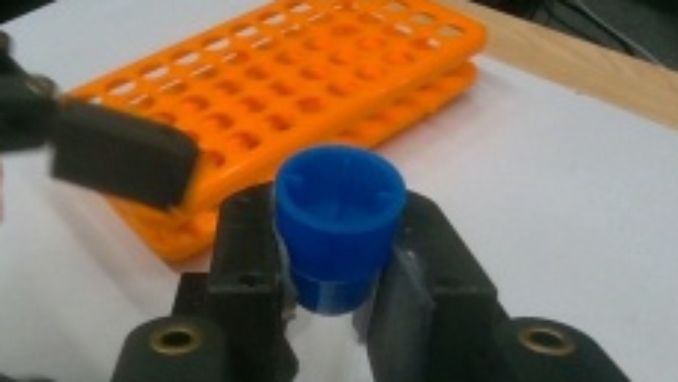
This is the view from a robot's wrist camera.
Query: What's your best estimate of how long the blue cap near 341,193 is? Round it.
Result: 1 inch
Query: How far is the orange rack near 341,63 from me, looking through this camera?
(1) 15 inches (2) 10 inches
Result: (1)
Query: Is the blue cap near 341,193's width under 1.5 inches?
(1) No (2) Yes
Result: (2)
